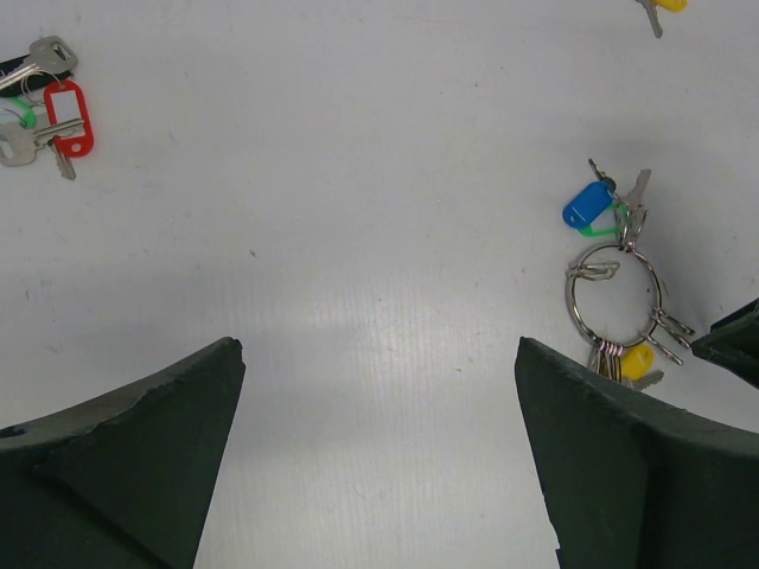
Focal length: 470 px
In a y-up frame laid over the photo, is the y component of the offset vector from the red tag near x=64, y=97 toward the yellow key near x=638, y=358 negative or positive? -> negative
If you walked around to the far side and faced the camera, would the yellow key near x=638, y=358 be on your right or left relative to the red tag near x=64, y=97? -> left
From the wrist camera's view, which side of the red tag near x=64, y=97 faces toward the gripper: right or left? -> right
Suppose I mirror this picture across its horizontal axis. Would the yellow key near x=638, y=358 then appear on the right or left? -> right
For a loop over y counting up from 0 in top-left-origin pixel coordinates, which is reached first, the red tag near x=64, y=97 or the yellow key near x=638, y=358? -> the red tag
